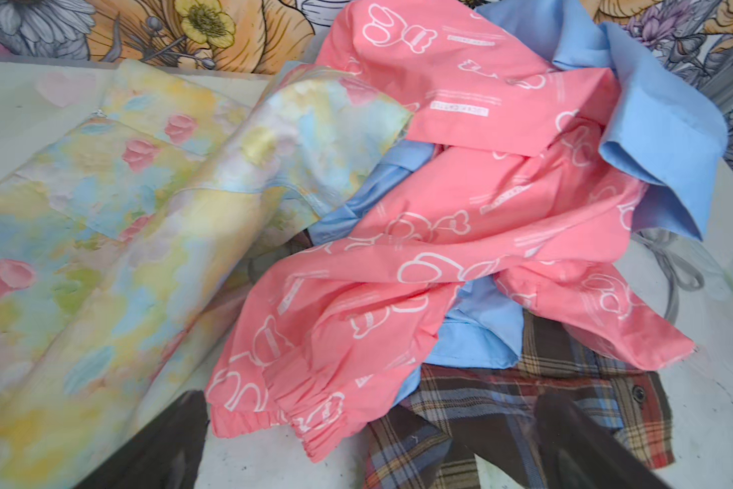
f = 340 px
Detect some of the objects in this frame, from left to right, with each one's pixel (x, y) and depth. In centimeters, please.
- light blue cloth: [405, 157]; 25.4 cm
- light blue cloth: [484, 327]; 28.8 cm

